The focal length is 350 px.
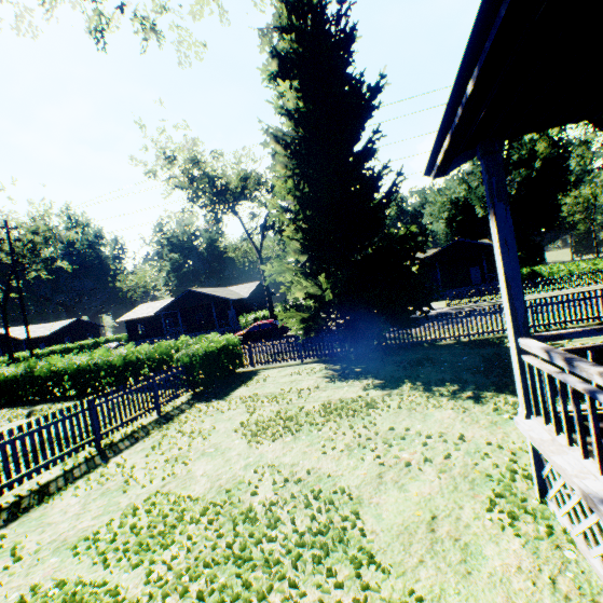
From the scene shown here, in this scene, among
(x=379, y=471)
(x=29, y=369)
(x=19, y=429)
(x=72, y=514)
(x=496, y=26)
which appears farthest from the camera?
(x=29, y=369)

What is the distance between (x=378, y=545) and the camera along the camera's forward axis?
399cm

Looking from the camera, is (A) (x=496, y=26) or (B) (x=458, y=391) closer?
(A) (x=496, y=26)

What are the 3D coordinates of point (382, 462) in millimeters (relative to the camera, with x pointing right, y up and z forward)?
(1364, -2716, 5765)

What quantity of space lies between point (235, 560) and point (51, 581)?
2.45m

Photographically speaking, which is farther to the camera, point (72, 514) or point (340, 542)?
point (72, 514)

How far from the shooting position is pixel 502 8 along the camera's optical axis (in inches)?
76.6

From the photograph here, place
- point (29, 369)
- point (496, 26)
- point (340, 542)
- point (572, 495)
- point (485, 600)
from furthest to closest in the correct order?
point (29, 369), point (340, 542), point (572, 495), point (485, 600), point (496, 26)

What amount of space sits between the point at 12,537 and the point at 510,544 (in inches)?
287

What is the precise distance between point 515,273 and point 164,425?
31.6ft

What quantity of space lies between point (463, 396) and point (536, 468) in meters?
4.22

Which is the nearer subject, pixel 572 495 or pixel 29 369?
pixel 572 495

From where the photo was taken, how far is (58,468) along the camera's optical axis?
27.0ft

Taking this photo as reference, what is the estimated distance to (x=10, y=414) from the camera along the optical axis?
639 inches

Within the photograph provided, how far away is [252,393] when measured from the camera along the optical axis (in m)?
12.2

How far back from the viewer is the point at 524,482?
4656 mm

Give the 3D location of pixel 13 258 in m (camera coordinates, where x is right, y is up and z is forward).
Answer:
(-20.19, 3.00, 24.36)

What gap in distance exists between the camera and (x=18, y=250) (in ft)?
147

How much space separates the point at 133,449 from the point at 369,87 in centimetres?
1460

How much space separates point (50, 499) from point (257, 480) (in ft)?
13.8

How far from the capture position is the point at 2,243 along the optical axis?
41708mm

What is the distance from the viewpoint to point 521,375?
420 centimetres

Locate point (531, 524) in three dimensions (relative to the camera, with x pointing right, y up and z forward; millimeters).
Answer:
(2629, -2558, 3891)
